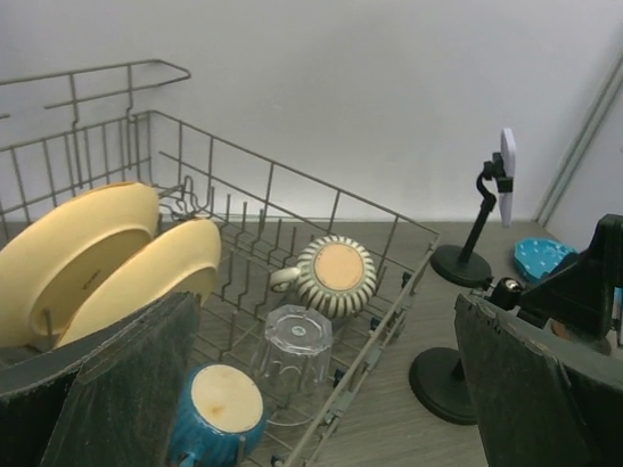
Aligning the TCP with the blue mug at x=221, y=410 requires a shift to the left.
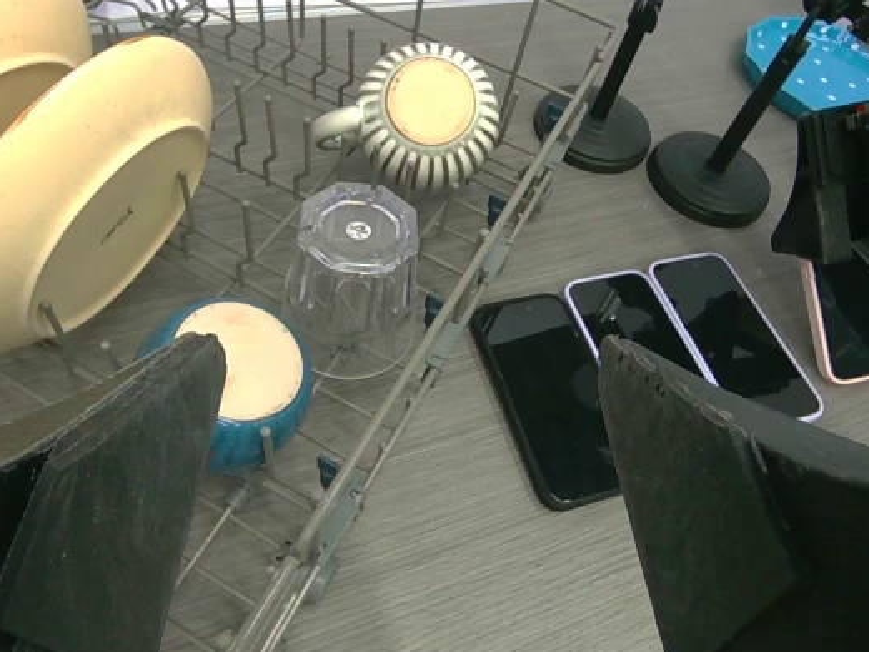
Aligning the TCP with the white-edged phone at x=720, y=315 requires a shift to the right.
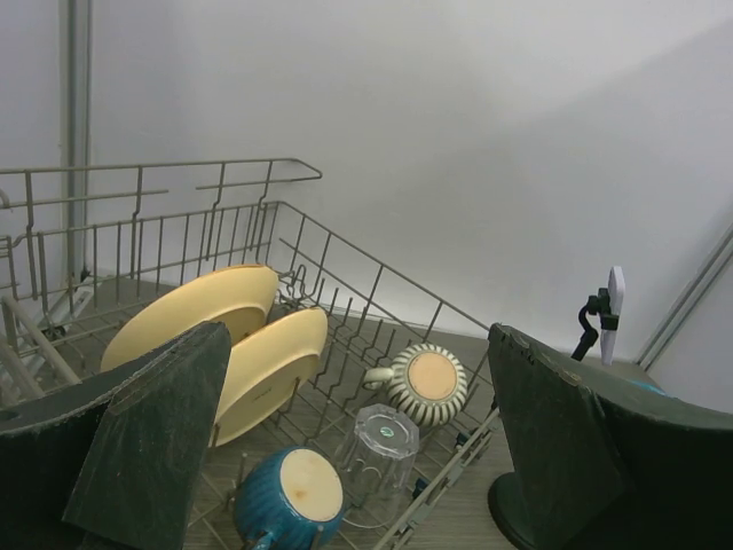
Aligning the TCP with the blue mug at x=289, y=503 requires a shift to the left.
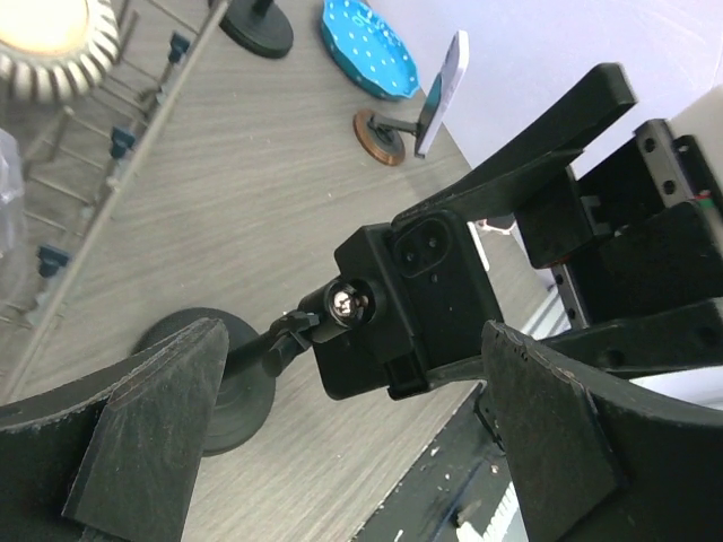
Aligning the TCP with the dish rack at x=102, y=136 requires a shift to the left.
